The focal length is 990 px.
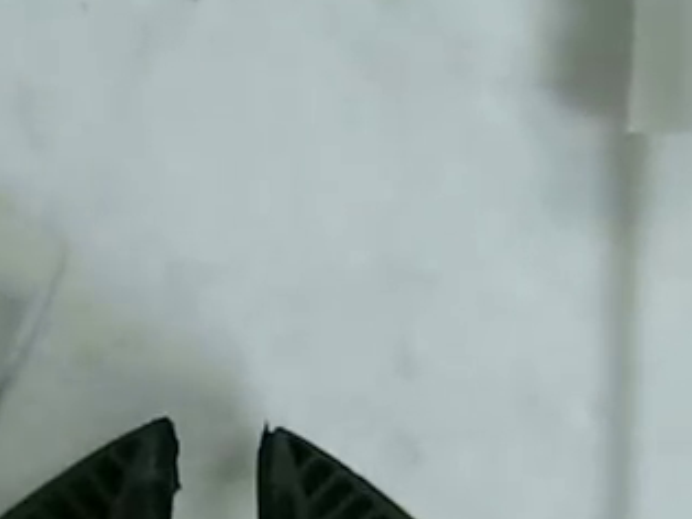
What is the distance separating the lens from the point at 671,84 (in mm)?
139

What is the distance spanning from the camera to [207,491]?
0.142 m

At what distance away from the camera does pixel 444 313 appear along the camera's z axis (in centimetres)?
14.6

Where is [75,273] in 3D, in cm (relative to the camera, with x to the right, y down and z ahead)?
(-3.7, 0.2, 13.4)

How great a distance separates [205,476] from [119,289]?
30mm

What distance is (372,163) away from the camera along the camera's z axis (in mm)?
141

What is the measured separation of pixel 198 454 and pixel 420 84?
6.1 cm

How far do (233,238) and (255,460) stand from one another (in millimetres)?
33

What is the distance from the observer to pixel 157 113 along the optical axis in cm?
13.4

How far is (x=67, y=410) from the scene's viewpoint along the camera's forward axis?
137 mm

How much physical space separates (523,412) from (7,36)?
90mm

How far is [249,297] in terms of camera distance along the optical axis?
0.140 m

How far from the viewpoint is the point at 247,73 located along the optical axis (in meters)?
0.136

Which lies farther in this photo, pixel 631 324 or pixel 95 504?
pixel 631 324

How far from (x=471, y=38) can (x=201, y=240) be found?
46mm

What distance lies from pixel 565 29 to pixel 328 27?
3.3 centimetres

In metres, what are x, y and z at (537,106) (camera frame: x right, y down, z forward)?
(0.026, -0.021, 0.144)

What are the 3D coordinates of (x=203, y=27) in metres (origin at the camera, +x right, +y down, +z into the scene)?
(-0.019, -0.031, 0.134)

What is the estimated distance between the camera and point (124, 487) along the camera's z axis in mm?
116
